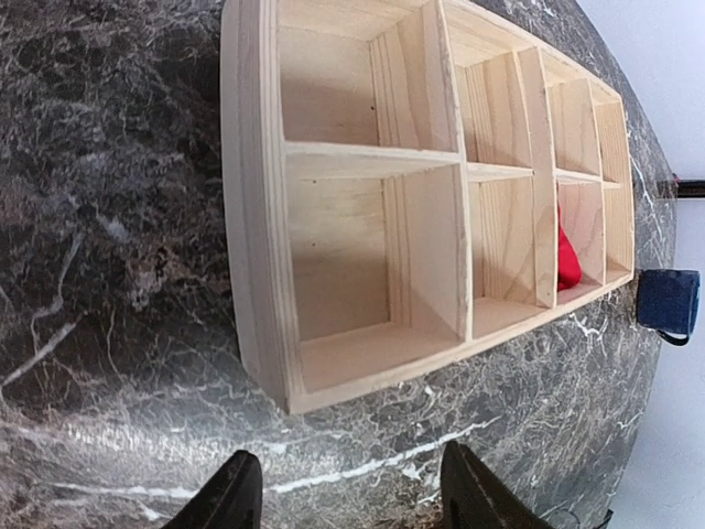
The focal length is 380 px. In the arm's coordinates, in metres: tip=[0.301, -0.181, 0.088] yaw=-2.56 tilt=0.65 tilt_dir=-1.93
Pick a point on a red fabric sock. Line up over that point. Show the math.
Red fabric sock: at (568, 263)
Where the gripper would land: (255, 377)
Error right in the image ≈ 0.187 m
Error up in the image ≈ 0.043 m
Image right, in the arm's axes = (cos(yaw), sin(yaw)) = (cos(-2.56), sin(-2.56)) = (-0.836, -0.549)
Image up, in the arm's axes = (-sin(yaw), cos(yaw)) = (0.549, -0.836)
Move = error right × image right + error up × image up = 0.187 × (-0.836, -0.549) + 0.043 × (0.549, -0.836) = (-0.133, -0.139) m
Goal = tip + move = (0.301, -0.181) + (-0.133, -0.139) = (0.168, -0.320) m
Distance to move = √((-0.133)² + (-0.139)²) = 0.192 m
Lined up to begin with (within 0.02 m)? 0.192 ≥ 0.02, so no
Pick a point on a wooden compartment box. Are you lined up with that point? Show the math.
Wooden compartment box: at (364, 123)
Where the gripper would land: (255, 377)
Error right in the image ≈ 0.054 m
Error up in the image ≈ 0.114 m
Image right, in the arm's axes = (cos(yaw), sin(yaw)) = (cos(-2.56), sin(-2.56)) = (-0.836, -0.549)
Image up, in the arm's axes = (-sin(yaw), cos(yaw)) = (0.549, -0.836)
Move = error right × image right + error up × image up = 0.054 × (-0.836, -0.549) + 0.114 × (0.549, -0.836) = (0.017, -0.125) m
Goal = tip + move = (0.301, -0.181) + (0.017, -0.125) = (0.318, -0.306) m
Distance to move = √(0.017² + (-0.125)²) = 0.126 m
Lined up (within 0.02 m)? 0.126 ≥ 0.02, so no
